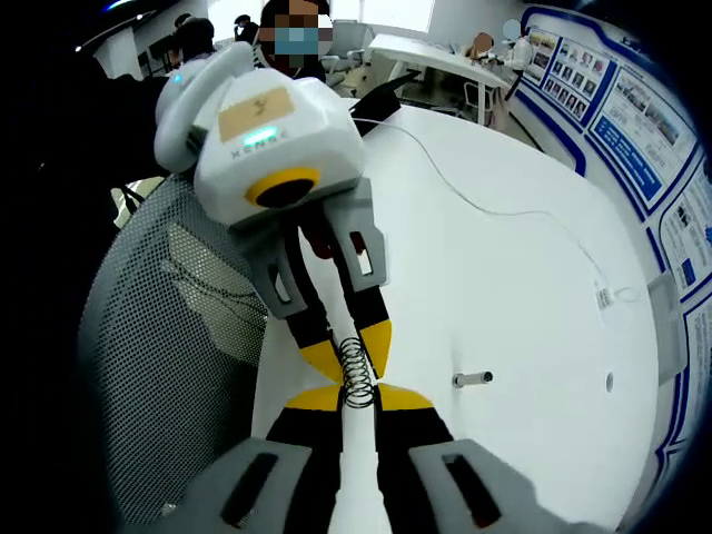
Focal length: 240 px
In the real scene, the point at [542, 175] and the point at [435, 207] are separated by 42.2 cm, point to point.
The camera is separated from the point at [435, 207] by 33.4 cm.
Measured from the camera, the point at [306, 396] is 8.6 cm away.
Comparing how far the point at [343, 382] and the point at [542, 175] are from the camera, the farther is the point at [542, 175].
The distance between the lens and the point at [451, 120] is 49.9 cm.
